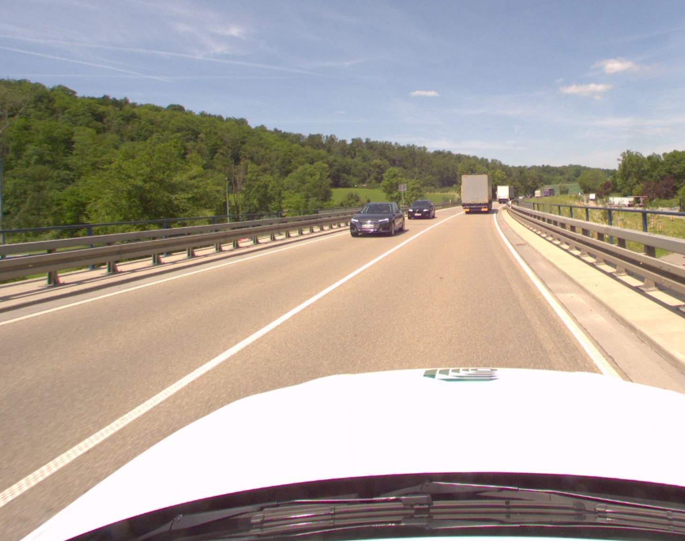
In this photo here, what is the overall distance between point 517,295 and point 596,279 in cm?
154

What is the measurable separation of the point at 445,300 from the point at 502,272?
9.41ft

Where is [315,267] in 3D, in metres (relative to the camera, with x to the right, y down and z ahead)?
(-0.50, -0.09, 11.22)

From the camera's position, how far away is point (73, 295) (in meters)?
9.13

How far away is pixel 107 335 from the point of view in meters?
6.29

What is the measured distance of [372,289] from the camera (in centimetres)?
814

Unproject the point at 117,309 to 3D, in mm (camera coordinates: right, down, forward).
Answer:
(-3115, 476, 7819)

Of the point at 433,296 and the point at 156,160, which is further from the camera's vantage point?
the point at 156,160

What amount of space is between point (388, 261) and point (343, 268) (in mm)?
1334

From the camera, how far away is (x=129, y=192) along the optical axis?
37.9 m

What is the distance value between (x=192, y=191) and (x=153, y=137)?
18.6ft

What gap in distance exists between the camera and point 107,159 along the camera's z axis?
3750cm

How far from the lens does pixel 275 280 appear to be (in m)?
9.70

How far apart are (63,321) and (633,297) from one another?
7.70 m

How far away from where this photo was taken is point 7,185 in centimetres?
4344

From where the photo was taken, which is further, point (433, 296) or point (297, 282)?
point (297, 282)

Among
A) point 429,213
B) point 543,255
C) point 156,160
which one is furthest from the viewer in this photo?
point 156,160

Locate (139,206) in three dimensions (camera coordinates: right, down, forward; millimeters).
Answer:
(-14964, -5145, 39655)

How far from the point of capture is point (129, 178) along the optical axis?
1480 inches

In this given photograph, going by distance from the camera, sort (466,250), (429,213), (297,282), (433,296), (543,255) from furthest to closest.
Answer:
(429,213)
(466,250)
(543,255)
(297,282)
(433,296)

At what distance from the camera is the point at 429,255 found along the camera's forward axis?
12.4 m

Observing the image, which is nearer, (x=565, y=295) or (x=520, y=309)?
(x=520, y=309)

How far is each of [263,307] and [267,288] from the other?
1.54m
